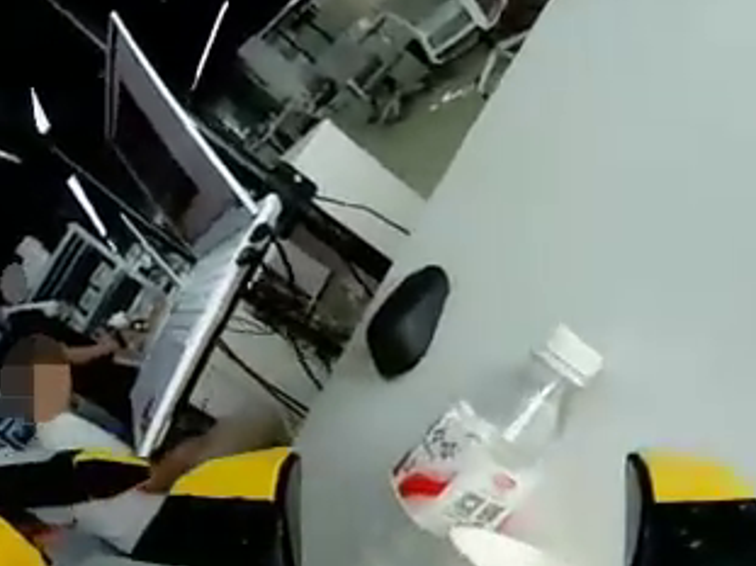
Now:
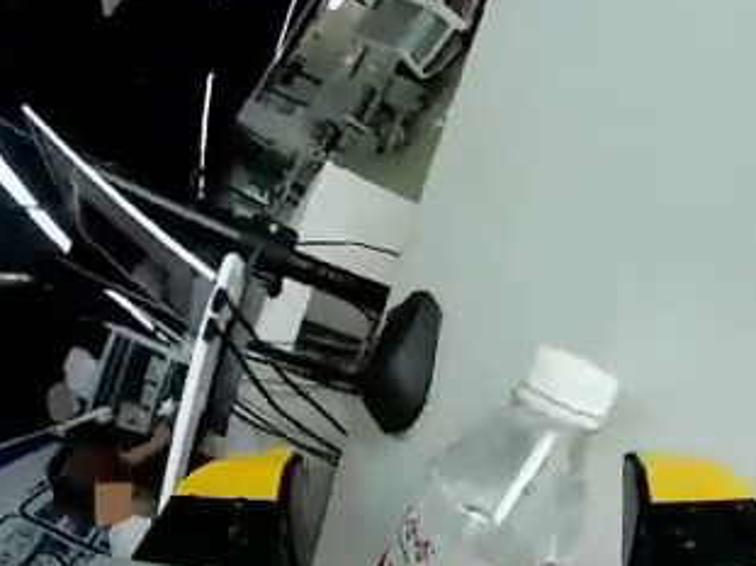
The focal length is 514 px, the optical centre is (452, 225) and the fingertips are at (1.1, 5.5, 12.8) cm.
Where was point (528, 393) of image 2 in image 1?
[546, 354]
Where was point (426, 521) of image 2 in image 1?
[452, 430]
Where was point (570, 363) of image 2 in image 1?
[573, 340]
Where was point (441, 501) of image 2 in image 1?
[464, 419]
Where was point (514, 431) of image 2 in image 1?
[526, 381]
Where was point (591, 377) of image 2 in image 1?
[586, 352]
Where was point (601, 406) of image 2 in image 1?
[590, 371]
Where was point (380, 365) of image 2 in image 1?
[389, 321]
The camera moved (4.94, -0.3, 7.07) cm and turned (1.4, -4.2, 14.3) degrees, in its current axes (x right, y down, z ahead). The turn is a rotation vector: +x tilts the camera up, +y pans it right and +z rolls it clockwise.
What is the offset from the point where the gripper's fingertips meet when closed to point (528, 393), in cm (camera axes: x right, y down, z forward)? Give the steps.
Same point in image 1: (546, 354)
Lens distortion: small
Without the rotation = (546, 354) rotated by (-1.4, 4.2, -14.3) degrees = (617, 337)
Disparity in x = 617 − 528 = 89 px
Pixels from centre = 617 − 452 = 165 px
Depth = (focal length × move right − pixels from centre × move ahead) / disparity = (514 × 4.94 − 165 × 7.07) / 89 = (2539.16 − 1166.55) / 89 = 1372.61 / 89 = 15.4 cm
Right of the camera ≈ 2.4 cm
Down from the camera ≈ 5.3 cm
Offset = (right, down, depth) − fingertips = (2.4, 5.3, 15.4) − (1.1, 5.5, 12.8) = (1.3, -0.2, 2.6) cm
Between the fingers? no
